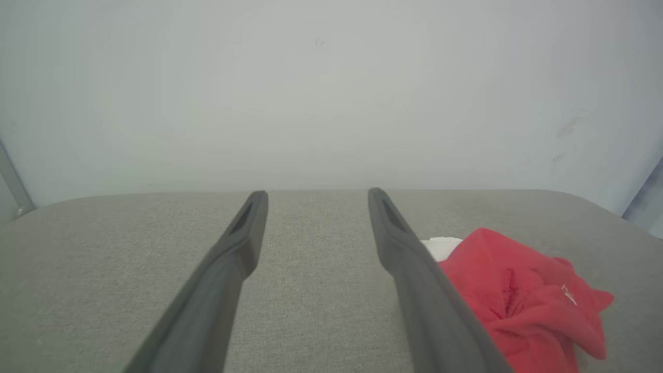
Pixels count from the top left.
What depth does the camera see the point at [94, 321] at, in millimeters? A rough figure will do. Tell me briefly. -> 212 millimeters from the camera.
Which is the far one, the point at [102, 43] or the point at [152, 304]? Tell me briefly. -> Probably the point at [102, 43].
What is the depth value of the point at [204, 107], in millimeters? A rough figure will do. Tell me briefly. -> About 520 millimeters from the camera.
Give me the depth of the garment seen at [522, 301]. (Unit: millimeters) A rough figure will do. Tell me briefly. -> Maybe 170 millimeters.
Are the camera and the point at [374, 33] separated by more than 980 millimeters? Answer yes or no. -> no
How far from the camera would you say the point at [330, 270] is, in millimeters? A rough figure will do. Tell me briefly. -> 285 millimeters from the camera.
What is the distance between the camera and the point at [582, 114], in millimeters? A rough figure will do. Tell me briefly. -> It's about 686 millimeters away.
